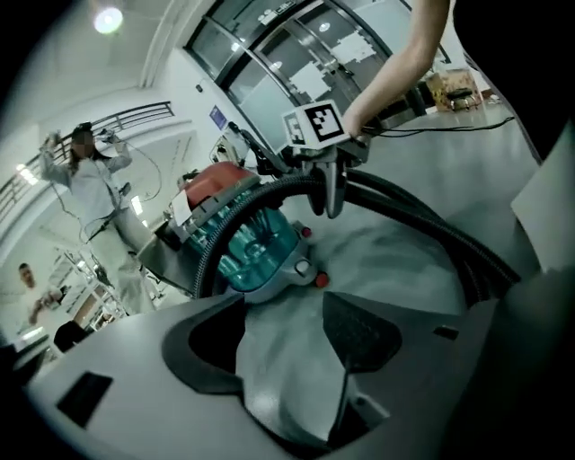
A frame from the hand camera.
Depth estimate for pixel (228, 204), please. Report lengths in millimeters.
Depth: 303 millimeters.
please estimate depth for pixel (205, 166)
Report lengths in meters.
It's 3.057 meters away.
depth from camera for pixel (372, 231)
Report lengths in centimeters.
Looks like 38.3 centimeters.
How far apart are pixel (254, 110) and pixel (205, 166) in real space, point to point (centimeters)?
About 187.2 centimeters apart.
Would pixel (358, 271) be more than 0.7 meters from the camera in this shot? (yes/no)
no
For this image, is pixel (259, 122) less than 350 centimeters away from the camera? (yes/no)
yes
